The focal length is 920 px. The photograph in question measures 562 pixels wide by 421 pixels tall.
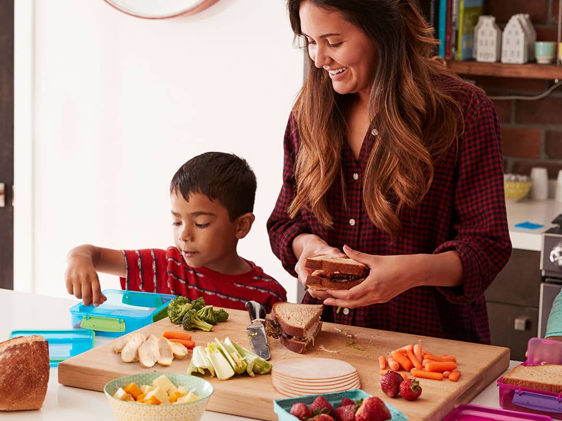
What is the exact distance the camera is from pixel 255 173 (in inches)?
103

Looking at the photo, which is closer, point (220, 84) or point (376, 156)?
point (376, 156)

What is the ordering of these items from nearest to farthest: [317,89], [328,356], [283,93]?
[328,356], [317,89], [283,93]

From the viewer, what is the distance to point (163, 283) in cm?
217

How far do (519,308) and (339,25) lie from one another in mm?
1437

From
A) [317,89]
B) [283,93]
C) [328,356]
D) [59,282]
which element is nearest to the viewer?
[328,356]

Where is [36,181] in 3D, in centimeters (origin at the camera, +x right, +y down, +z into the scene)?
(-81, -10, 307)

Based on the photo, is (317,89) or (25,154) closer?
(317,89)

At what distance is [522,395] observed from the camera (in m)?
1.40

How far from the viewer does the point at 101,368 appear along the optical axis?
4.89ft

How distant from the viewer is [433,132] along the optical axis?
1779 mm

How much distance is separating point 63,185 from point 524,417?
79.8 inches

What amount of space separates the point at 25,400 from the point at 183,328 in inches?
15.3

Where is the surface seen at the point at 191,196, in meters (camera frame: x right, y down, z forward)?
(-0.20, -0.03, 2.04)

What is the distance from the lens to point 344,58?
1.73 metres

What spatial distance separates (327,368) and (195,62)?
1.48 m

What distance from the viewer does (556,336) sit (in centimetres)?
174

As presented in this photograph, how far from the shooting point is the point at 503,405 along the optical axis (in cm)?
142

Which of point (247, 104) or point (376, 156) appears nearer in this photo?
point (376, 156)

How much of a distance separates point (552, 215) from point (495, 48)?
0.61 meters

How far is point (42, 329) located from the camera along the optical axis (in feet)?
5.97

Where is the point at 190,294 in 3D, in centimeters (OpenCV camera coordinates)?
(-21, 19, 211)

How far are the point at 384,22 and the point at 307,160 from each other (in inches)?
12.5
